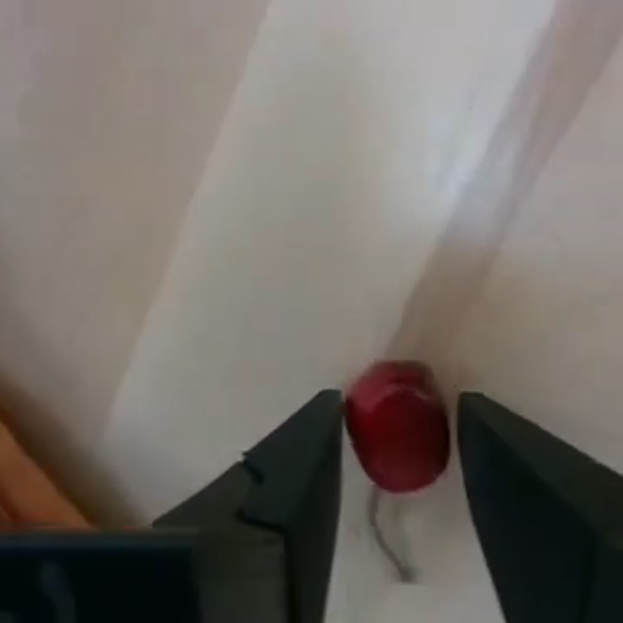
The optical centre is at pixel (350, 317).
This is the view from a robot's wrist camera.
Q: Determine the 3D coordinates of the red cherry in the camera frame, defined as x right, y down, z forward, and express them in centimetres.
A: 0.9, 2.0, 10.0
